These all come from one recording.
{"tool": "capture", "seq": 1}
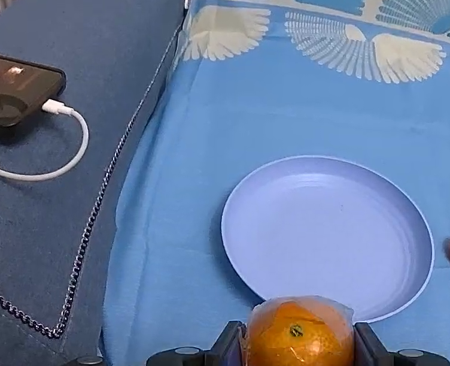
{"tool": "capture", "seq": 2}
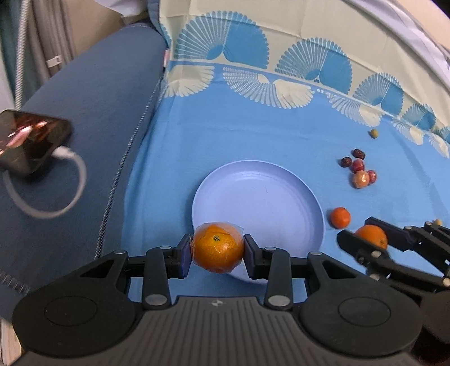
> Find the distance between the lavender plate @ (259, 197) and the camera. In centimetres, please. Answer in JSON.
{"estimate_cm": 32.7}
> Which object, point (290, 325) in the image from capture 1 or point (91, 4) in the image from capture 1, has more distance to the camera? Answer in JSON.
{"estimate": "point (91, 4) in the image from capture 1"}
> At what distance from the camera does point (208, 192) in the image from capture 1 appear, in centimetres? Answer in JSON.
{"estimate_cm": 45.5}
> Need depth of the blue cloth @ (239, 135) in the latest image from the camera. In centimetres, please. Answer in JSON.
{"estimate_cm": 41.7}
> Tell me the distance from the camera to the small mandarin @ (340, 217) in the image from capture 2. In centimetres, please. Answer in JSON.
{"estimate_cm": 30.3}
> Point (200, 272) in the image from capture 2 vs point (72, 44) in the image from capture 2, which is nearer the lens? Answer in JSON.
{"estimate": "point (200, 272) in the image from capture 2"}
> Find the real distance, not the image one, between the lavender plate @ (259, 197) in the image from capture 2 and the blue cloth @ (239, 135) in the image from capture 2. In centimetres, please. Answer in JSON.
{"estimate_cm": 15.3}
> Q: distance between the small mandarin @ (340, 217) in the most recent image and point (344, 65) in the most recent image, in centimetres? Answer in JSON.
{"estimate_cm": 51.9}
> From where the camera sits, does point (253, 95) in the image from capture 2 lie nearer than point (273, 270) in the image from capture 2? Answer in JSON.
{"estimate": false}
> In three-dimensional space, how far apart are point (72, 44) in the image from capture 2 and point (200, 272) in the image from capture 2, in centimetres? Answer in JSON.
{"estimate_cm": 98.6}
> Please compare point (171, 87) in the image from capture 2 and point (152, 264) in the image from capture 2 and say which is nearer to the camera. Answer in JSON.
{"estimate": "point (152, 264) in the image from capture 2"}
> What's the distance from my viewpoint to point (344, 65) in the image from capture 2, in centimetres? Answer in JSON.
{"estimate_cm": 49.6}
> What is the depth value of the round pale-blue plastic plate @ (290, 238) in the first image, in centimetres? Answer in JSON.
{"estimate_cm": 41.3}
